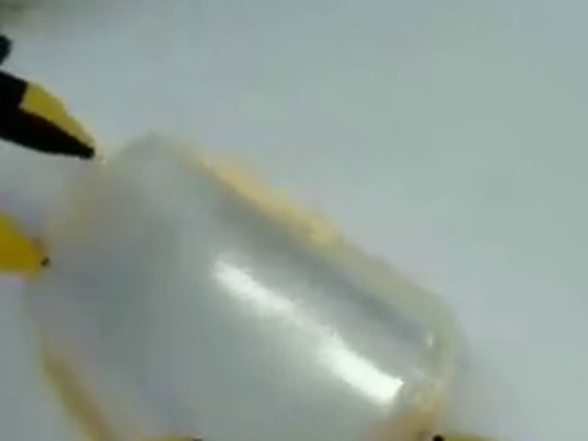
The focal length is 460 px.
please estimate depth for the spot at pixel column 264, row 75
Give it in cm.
30.1 cm from the camera.
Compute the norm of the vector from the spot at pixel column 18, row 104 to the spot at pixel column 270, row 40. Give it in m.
I'd say 0.186 m.
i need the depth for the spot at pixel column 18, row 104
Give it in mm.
192 mm from the camera.
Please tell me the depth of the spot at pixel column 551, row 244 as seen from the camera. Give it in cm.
19.5 cm, roughly.
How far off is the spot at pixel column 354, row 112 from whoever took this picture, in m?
It's 0.264 m away.
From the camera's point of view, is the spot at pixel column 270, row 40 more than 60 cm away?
No.
